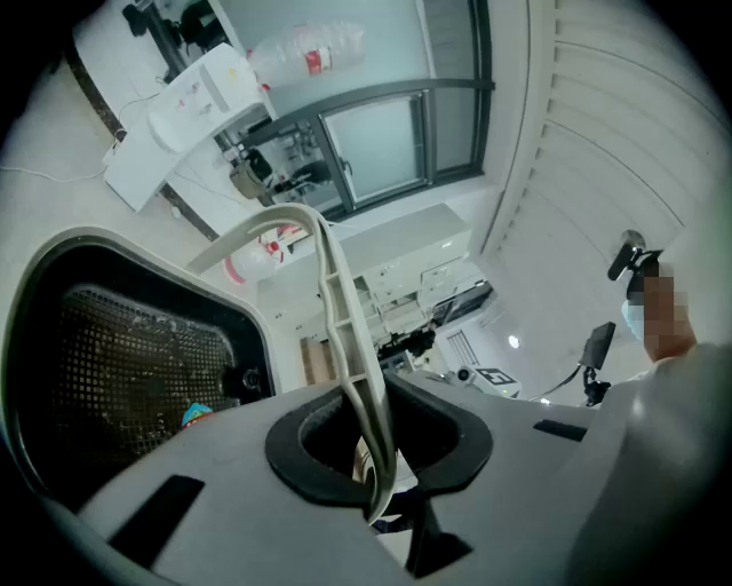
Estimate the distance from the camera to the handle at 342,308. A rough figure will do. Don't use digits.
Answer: Nine centimetres
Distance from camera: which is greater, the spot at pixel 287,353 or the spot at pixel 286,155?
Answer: The spot at pixel 287,353
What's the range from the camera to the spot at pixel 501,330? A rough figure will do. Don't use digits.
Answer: Three hundred seventy-seven centimetres
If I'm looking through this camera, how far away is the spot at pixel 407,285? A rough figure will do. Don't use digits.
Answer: One hundred forty-six centimetres
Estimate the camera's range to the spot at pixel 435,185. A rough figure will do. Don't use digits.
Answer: One hundred thirty-nine centimetres
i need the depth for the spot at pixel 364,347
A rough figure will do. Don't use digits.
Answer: Nine centimetres
